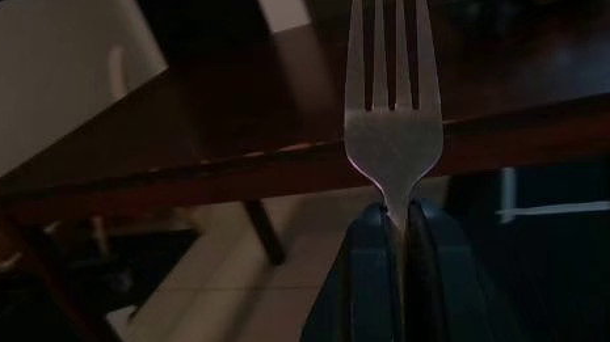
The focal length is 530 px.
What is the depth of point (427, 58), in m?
0.139
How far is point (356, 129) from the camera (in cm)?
12.1
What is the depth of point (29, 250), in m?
0.869
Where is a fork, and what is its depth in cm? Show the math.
Location: (391, 123)
Endpoints: (345, 107), (440, 101)
Span in the image = √((440 − 345)² + (107 − 101)²) = 95 px
Actual span ≈ 2.2 cm
Distance from the camera = focal length × actual span ÷ span in the image = 530 × 2.2 ÷ 95 = 12.3 cm
